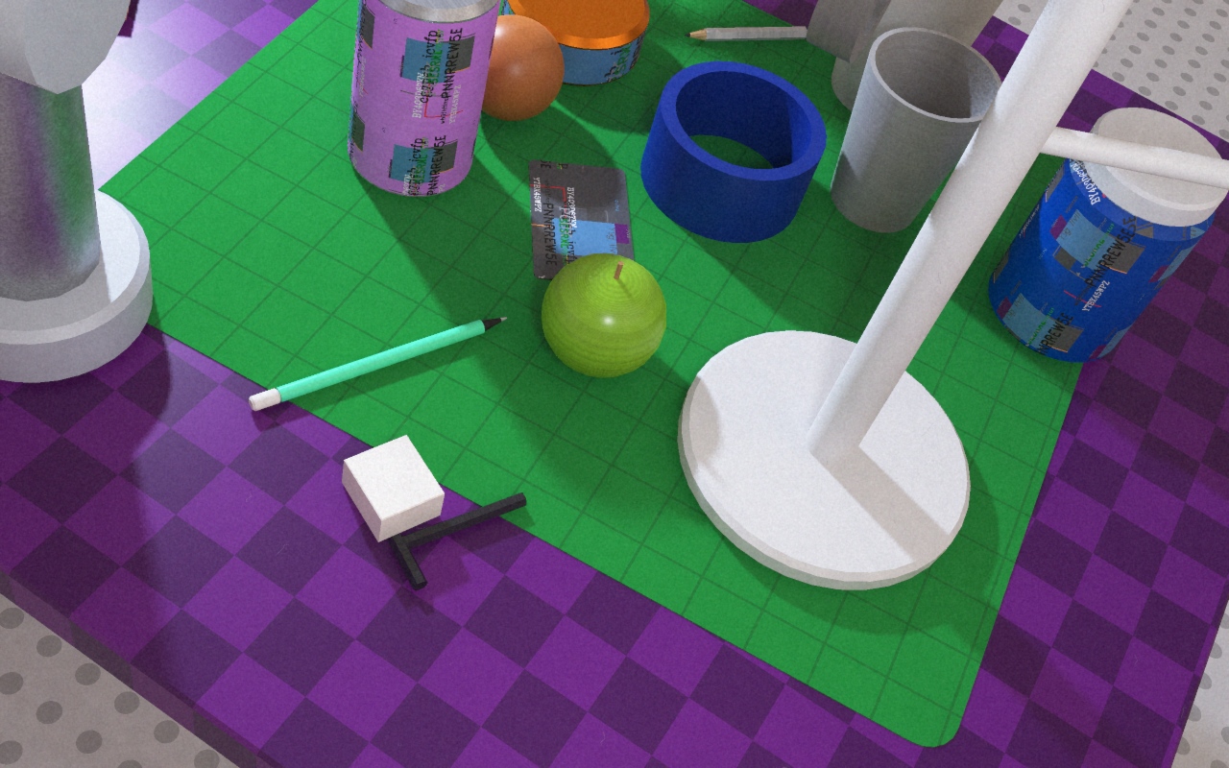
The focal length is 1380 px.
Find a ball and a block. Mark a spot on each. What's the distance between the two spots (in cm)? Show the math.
Ball: at (522, 69), depth ≈ 72.9 cm
Block: at (392, 488), depth ≈ 59.0 cm
Offset in the image plane ≈ 21.6 cm
Depth offset = 72.9 − 59.0 = 13.9 cm
Distance = √(offset in the image plane² + depth offset²) = √(21.6² + 13.9²) = 25.7 cm
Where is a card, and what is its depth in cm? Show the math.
Pixel: (576, 214)
Edge pixels: (531, 220), (628, 215)
Span in pixels = √((628 − 531)² + (220 − 215)²) = 97 px
Physical span ≈ 5.4 cm
Distance = focal length × physical span ÷ span in pixels = 1380 × 5.4 ÷ 97 = 76.8 cm
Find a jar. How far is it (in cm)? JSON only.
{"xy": [1101, 244], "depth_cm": 67.8}
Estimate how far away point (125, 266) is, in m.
0.611
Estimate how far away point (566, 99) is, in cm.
79.2
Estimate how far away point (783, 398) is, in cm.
67.2
